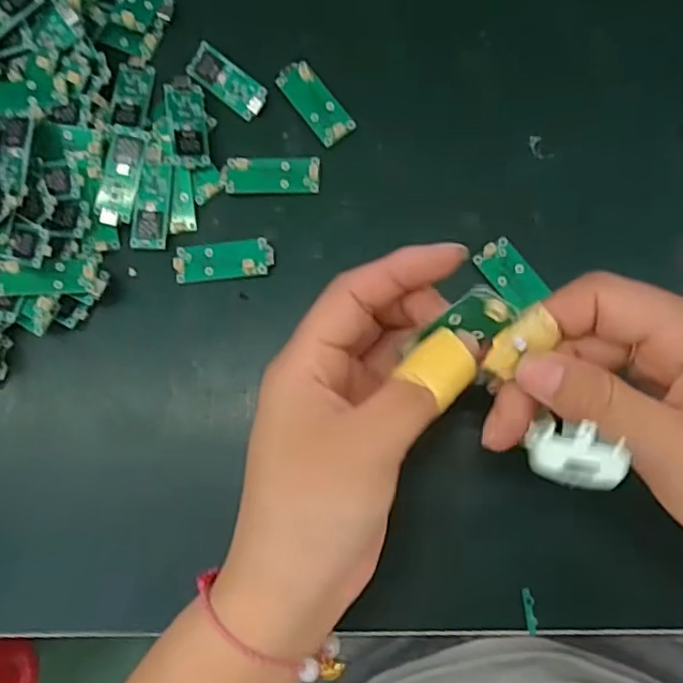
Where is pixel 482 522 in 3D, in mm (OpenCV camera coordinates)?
(70, 90, 313)

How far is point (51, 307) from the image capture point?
1.023 feet

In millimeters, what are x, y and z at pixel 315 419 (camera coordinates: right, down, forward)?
(-9, 25, 206)

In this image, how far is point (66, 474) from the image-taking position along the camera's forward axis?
1.031ft

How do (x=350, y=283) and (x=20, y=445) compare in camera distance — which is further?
(x=20, y=445)

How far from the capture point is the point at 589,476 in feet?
0.553

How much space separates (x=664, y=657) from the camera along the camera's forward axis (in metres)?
0.381

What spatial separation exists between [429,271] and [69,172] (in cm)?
20.2

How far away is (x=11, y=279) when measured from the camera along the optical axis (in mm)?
310

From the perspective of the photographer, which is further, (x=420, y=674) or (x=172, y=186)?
(x=420, y=674)

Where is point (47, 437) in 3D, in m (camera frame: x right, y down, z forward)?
(-0.149, 0.048, 0.318)

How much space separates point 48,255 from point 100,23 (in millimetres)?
137

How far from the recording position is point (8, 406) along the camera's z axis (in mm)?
324

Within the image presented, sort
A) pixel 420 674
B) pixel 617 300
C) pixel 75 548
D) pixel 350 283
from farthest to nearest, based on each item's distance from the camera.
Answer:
1. pixel 420 674
2. pixel 75 548
3. pixel 350 283
4. pixel 617 300

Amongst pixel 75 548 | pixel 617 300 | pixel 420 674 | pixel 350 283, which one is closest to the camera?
pixel 617 300

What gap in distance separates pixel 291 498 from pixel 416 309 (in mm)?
78

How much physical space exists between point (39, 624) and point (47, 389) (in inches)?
4.48

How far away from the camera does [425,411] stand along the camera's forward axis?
202 millimetres

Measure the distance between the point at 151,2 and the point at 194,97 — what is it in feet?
0.215

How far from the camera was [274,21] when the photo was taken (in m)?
0.335

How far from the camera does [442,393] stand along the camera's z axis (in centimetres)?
20.4

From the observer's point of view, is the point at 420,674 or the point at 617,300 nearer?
the point at 617,300

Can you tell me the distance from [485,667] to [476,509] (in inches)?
4.15
